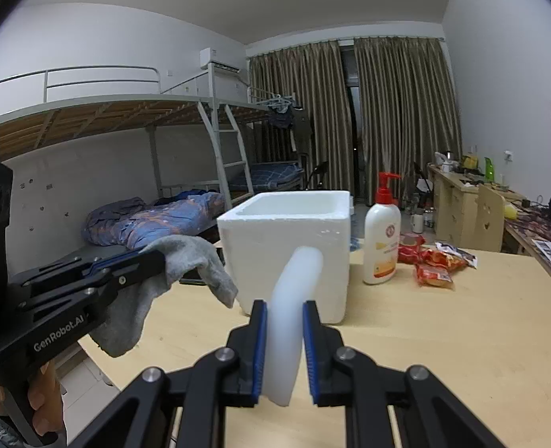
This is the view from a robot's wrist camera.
Between the point at <335, 75> and the pump bottle, what's closest to the camera? Of the point at <335, 75> and the pump bottle, the one in front from the camera's view is the pump bottle.
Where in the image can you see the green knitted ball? I can't answer that: there isn't a green knitted ball in the photo.
